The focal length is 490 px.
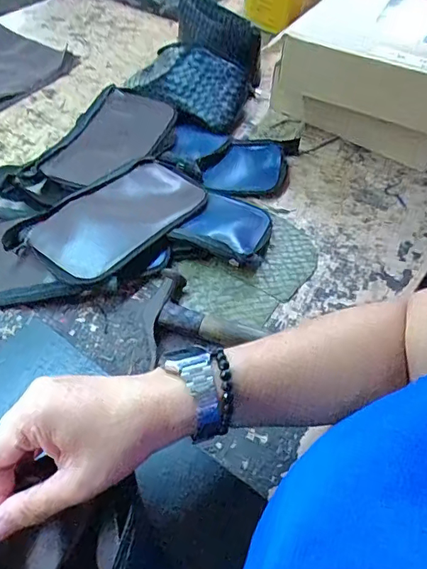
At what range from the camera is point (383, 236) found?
61.3cm

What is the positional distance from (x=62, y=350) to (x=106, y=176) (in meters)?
0.25

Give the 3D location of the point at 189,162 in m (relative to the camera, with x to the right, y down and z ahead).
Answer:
(-0.032, -0.164, 0.657)

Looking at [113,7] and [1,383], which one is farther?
[113,7]

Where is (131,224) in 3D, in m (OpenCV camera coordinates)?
(-0.097, -0.071, 0.574)

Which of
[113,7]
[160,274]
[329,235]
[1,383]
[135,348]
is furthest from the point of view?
[113,7]

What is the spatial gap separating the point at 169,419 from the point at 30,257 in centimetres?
30.5

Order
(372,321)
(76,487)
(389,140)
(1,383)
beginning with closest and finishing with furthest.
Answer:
(76,487), (372,321), (1,383), (389,140)

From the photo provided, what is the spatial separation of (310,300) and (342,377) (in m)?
0.21

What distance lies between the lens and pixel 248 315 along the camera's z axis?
52.5 centimetres

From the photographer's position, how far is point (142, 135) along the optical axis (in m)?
0.69

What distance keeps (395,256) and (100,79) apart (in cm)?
60.1

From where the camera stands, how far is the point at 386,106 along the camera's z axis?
0.65m

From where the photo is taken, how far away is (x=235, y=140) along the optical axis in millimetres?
744

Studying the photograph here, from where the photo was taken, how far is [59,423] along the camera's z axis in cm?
27.5

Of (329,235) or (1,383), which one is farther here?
(329,235)

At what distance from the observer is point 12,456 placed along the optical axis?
275 mm

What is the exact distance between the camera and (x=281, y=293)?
0.54 m

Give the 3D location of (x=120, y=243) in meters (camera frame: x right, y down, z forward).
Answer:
(-0.105, -0.046, 0.550)

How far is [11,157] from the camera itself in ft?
2.32

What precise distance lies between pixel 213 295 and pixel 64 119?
1.393ft

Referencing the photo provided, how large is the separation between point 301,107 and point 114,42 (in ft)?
1.47
